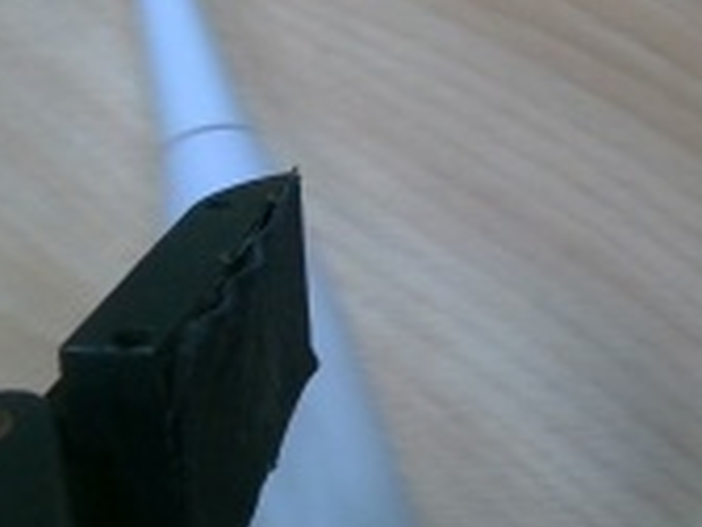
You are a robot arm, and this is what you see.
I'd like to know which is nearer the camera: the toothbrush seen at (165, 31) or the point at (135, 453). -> point at (135, 453)
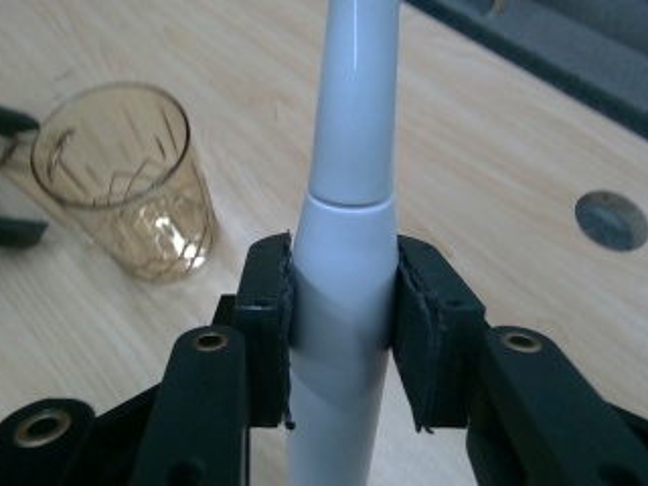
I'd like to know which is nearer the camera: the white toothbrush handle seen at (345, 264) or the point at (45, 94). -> white toothbrush handle seen at (345, 264)
